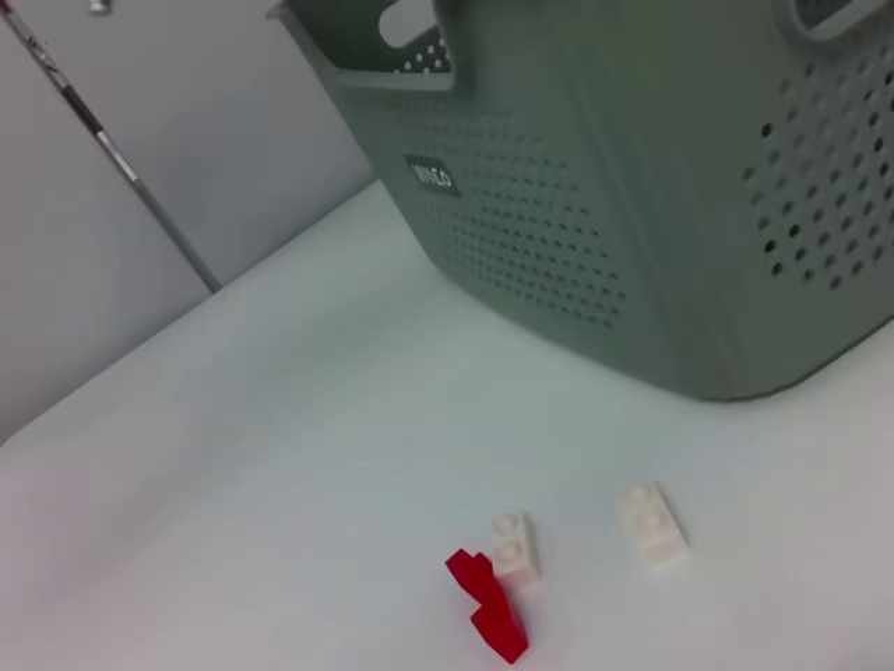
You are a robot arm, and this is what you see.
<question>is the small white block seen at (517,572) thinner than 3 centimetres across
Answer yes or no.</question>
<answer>yes</answer>
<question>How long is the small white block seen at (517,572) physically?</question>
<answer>roughly 3.1 centimetres</answer>
